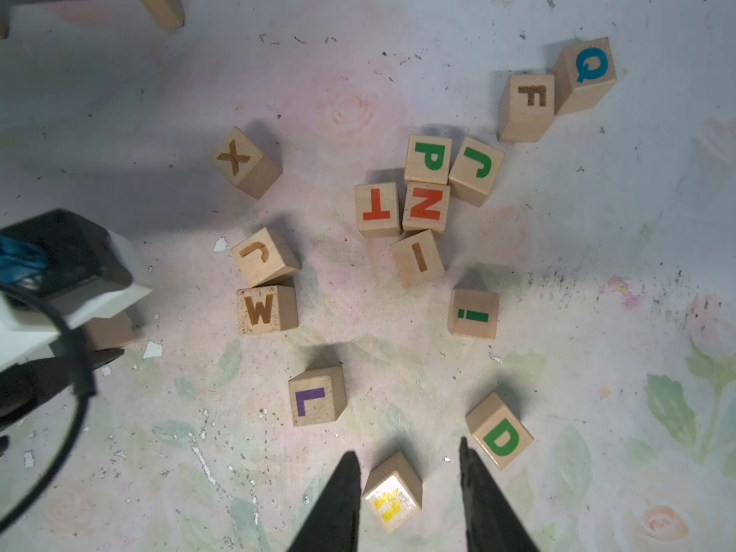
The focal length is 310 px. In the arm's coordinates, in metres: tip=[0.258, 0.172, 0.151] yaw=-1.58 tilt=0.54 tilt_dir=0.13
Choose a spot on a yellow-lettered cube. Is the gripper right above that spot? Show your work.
Yellow-lettered cube: pixel (392, 493)
Spot straight below the gripper: (418, 369)
Gap right in the image ≈ -0.016 m
Gap up in the image ≈ -0.070 m
Image right, in the arm's axes = (cos(yaw), sin(yaw)) = (cos(-1.58), sin(-1.58)) = (-0.009, -1.000)
Image up, in the arm's axes = (-sin(yaw), cos(yaw)) = (1.000, -0.009)
Move = gap right × image right + gap up × image up = -0.016 × (-0.009, -1.000) + (-0.070) × (1.000, -0.009) = (-0.070, 0.017) m
New position = tip + move = (0.258, 0.172) + (-0.070, 0.017) = (0.188, 0.189) m
Distance to move = √((-0.070)² + 0.017²) = 0.072 m
Lined up (within 0.02 m)? 0.072 ≥ 0.02, so no
